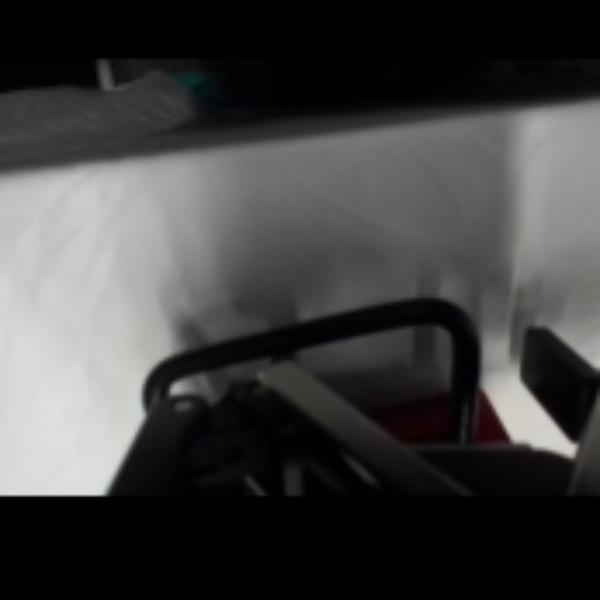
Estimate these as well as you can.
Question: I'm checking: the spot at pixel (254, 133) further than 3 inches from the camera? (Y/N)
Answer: Y

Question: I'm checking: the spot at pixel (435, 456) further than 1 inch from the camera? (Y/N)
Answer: Y

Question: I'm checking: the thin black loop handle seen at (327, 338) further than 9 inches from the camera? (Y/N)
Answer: N

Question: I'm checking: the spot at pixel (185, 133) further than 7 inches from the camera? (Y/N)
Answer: N

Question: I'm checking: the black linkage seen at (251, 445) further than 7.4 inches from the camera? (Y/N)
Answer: N

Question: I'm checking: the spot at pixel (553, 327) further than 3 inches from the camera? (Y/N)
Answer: Y

